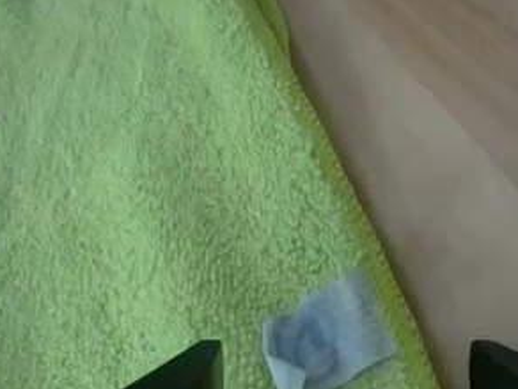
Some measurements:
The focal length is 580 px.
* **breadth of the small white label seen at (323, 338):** 2.7 cm
